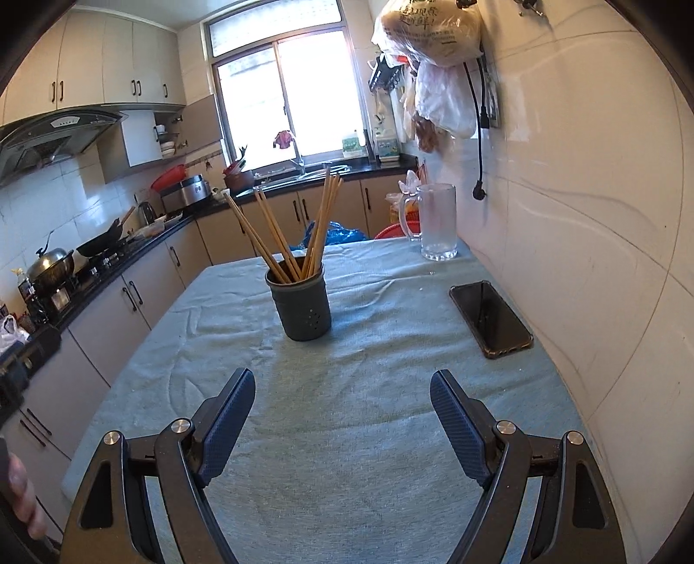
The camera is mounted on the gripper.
Depth to the chopsticks at pixel (317,234), please. [inches] Answer in JSON.
Answer:
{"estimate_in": 13.9}
Depth to the black phone at pixel (490,319), please. [inches] Answer in JSON.
Answer:
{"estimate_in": 13.5}
Depth to the spot at pixel (324,255), please. [inches] Answer in JSON.
Answer:
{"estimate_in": 25.0}
